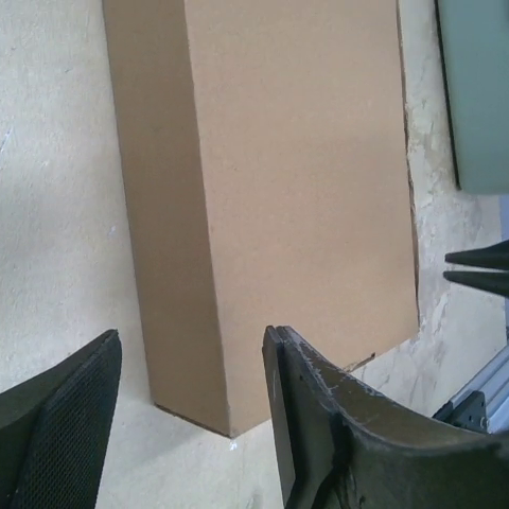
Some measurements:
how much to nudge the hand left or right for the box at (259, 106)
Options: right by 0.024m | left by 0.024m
right by 0.024m
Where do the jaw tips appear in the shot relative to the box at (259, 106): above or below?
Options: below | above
below
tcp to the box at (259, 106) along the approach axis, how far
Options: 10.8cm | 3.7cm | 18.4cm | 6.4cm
10.8cm
